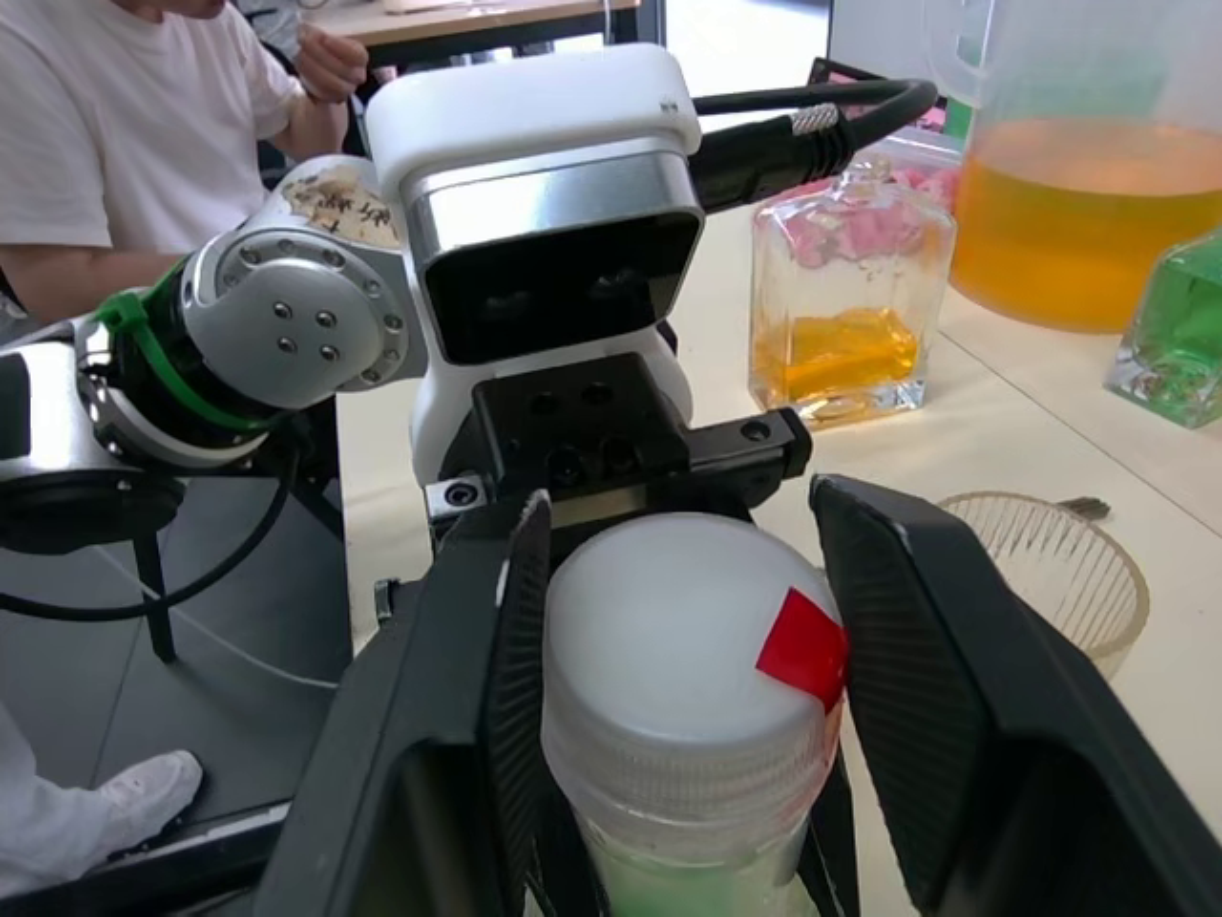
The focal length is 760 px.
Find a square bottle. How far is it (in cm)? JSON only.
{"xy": [844, 306], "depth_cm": 40.4}
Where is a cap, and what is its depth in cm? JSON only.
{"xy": [676, 658], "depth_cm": 8.9}
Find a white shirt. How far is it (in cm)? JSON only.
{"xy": [136, 134], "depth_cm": 83.9}
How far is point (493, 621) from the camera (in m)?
0.065
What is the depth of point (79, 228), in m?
0.799
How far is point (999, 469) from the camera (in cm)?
40.0
